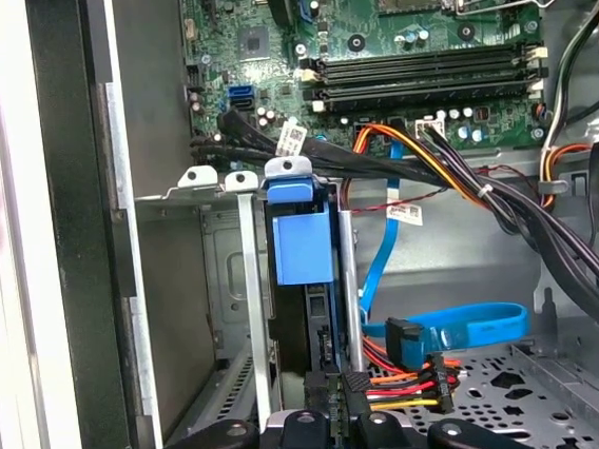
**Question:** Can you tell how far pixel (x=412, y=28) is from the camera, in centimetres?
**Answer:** 28.6

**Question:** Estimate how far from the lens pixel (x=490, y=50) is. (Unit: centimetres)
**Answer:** 27.9

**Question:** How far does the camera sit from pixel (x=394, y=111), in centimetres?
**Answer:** 28.6

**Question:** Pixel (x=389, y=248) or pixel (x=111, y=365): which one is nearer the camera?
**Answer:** pixel (x=111, y=365)

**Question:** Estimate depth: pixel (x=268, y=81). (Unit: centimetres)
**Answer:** 29.4

